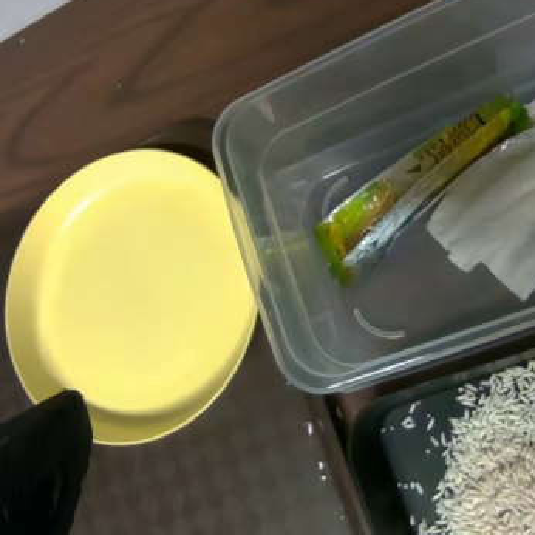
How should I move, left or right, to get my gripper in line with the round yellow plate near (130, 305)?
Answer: My answer: left.
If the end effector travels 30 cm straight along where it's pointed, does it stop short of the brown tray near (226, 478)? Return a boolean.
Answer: false
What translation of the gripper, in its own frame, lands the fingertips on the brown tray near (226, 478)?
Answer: In the end effector's own frame, reaching the brown tray near (226, 478) takes a move of 5.4 cm to the left, 17.1 cm down and 14.1 cm forward.
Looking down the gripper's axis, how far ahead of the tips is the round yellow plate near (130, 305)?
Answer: About 21.5 cm.
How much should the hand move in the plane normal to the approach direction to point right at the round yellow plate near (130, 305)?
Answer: Shift 12.5 cm to the left and 9.7 cm down.
